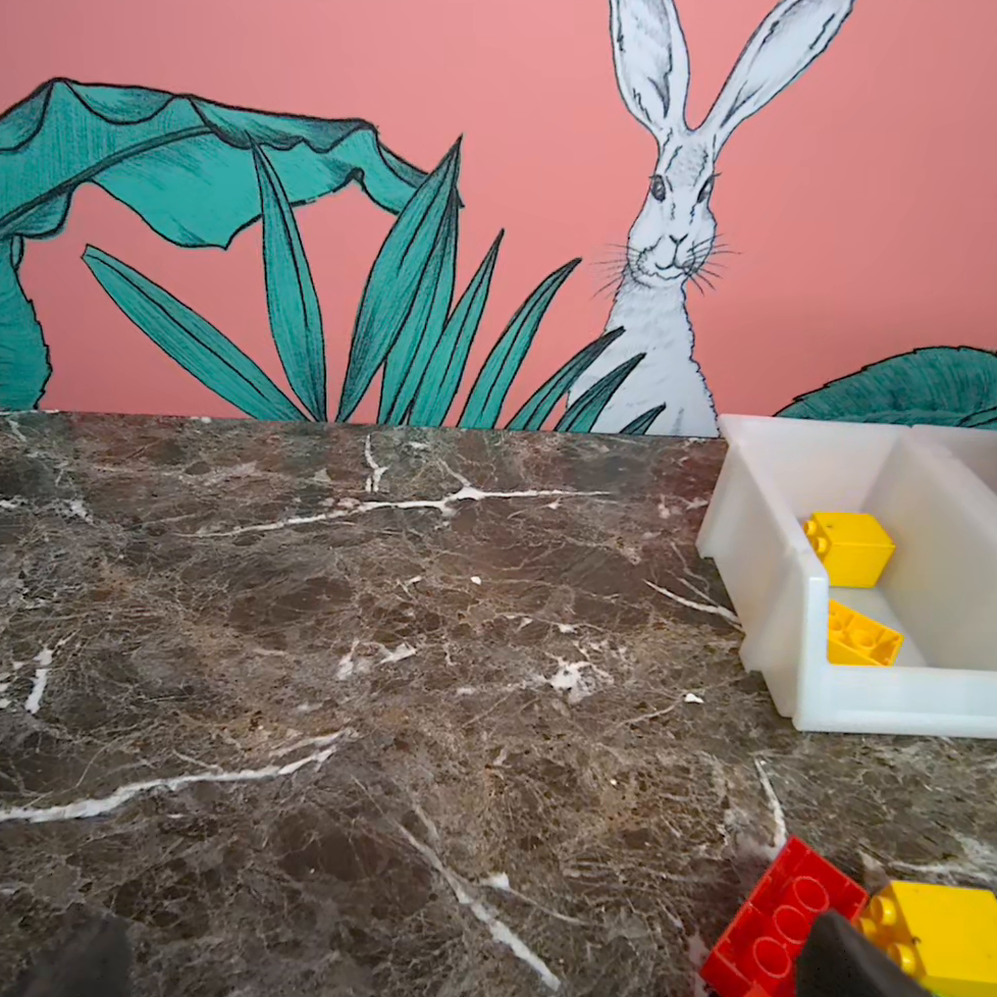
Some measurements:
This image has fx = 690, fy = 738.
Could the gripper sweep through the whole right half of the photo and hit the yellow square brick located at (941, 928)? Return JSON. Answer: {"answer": "yes"}
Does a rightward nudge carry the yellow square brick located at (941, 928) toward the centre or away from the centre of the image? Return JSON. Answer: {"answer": "away from the centre"}
